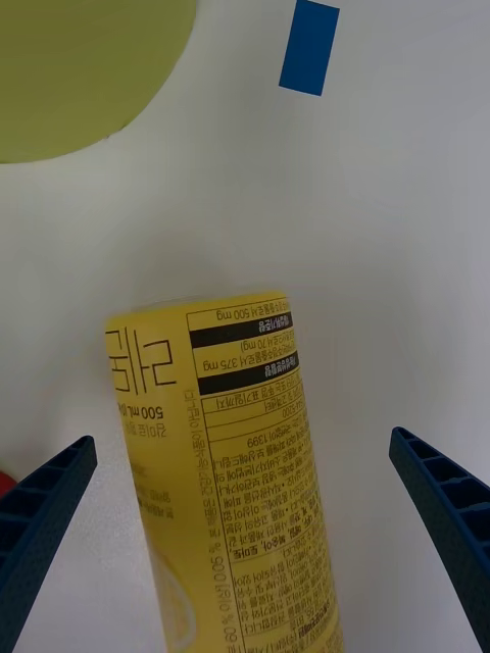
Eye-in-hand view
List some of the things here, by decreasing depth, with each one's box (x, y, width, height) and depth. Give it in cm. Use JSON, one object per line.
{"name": "blue rectangular tape", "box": [280, 0, 60, 96], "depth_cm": 17.2}
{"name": "yellow bottle", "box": [0, 0, 196, 163], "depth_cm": 12.0}
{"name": "yellow bottle", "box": [106, 292, 237, 361], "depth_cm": 11.2}

